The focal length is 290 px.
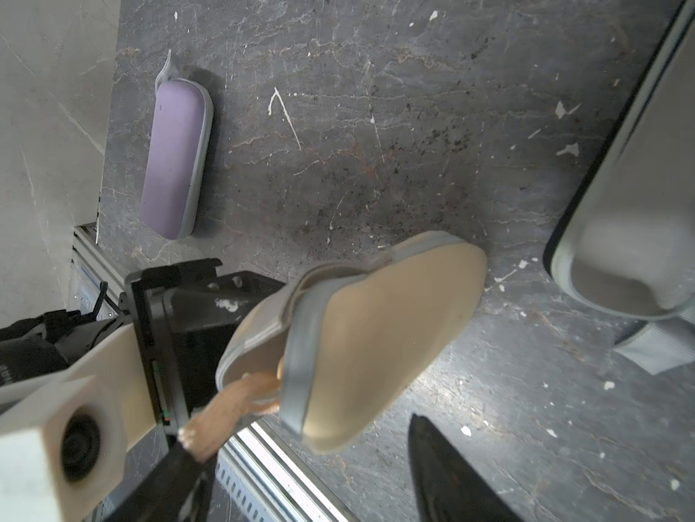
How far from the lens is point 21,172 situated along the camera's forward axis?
1.443 ft

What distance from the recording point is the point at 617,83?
0.193 m

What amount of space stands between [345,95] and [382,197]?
0.093 meters

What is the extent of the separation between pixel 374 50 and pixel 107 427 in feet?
0.954

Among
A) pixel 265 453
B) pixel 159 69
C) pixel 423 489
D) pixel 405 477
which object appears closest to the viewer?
pixel 423 489

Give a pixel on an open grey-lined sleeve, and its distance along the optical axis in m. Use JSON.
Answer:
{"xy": [655, 181], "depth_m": 0.191}

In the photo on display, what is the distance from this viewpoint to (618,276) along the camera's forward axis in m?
0.202

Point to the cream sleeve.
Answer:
(366, 334)

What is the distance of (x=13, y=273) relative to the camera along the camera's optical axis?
489mm

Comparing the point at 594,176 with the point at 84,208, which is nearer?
the point at 594,176

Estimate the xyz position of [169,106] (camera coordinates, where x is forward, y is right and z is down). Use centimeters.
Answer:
(31.1, -20.3, -16.3)

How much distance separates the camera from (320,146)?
281 mm

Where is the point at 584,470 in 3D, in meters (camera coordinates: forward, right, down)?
(0.219, 0.161, 0.134)

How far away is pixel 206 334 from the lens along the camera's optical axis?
14.8 centimetres

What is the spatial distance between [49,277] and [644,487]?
87.8cm

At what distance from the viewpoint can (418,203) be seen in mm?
248

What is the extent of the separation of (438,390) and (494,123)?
0.198 meters

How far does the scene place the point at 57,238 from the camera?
1.710ft

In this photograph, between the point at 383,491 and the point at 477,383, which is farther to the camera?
the point at 383,491
